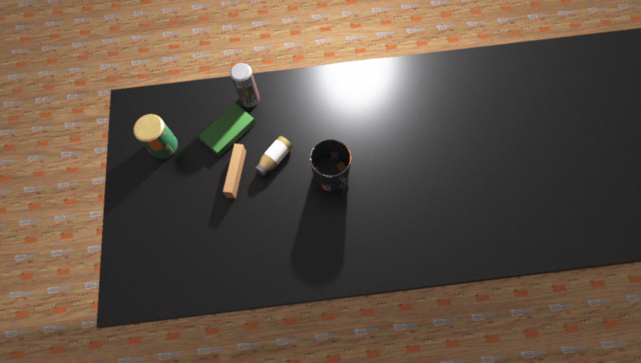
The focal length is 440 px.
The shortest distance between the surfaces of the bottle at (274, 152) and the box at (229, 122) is 0.088 m.
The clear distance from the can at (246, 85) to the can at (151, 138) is 0.197 m.
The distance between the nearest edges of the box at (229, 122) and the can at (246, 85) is 0.014 m.
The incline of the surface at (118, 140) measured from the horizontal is 0 degrees.
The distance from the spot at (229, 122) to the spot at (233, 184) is 0.185 m.
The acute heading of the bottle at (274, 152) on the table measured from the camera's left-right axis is 52 degrees.
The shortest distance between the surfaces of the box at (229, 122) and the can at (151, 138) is 0.061 m.
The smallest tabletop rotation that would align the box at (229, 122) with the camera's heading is 47 degrees.
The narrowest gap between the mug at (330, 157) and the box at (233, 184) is 0.183 m.
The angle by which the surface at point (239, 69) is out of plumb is 90 degrees.
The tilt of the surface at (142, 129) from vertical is 90 degrees.
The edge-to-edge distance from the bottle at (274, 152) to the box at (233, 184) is 0.039 m.
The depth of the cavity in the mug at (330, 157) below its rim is 0.104 m.
